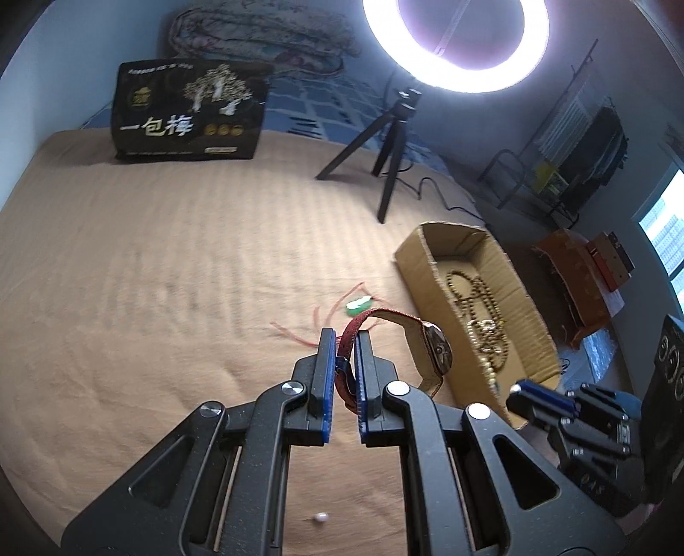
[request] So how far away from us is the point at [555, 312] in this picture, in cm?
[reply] approximately 112.6 centimeters
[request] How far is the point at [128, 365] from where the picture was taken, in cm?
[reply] approximately 15.3 centimeters
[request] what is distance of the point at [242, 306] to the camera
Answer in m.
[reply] approximately 0.230 meters
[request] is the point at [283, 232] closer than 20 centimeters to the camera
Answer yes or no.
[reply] no
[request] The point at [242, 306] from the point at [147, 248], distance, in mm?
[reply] approximately 125 millimeters
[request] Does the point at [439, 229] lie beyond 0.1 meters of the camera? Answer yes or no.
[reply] yes
